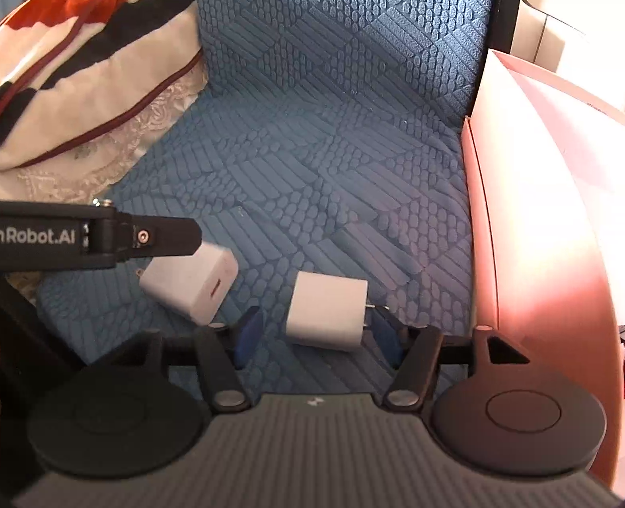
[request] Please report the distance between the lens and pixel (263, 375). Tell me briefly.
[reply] Somewhere near 17.2 cm.
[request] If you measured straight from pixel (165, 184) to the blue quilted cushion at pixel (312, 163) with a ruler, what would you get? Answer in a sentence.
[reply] I'd say 15.2 cm.
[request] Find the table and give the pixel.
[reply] I can't find the table in this picture.
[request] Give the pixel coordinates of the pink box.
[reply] (531, 203)
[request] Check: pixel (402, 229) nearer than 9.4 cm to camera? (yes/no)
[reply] no
